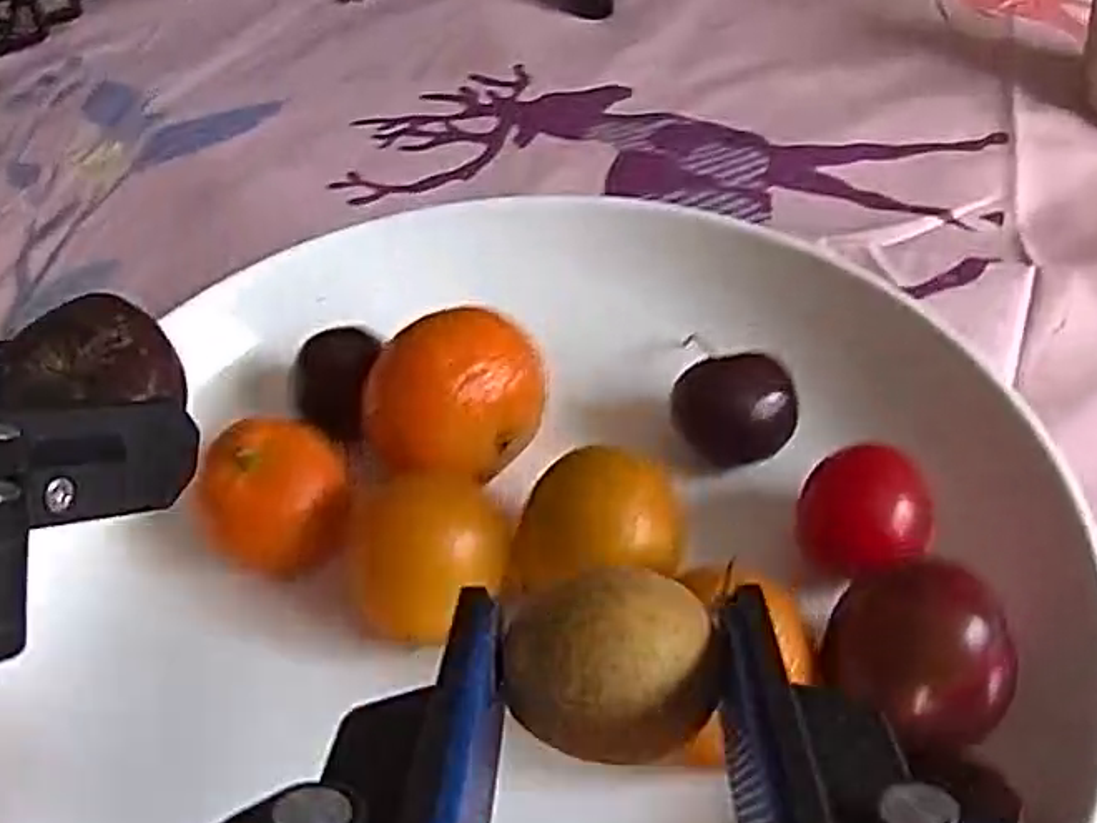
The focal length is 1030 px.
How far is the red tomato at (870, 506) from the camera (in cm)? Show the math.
True size ~ 3.0 cm
Edges: (794, 530), (928, 489)
Size in the image = sqrt((928 - 794)**2 + (530 - 489)**2) = 140 px
Distance = focal length * true size / size in the image = 1030 * 3.0 / 140 = 22.1 cm
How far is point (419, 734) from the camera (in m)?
0.092
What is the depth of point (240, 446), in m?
0.225
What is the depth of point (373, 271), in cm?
28.3
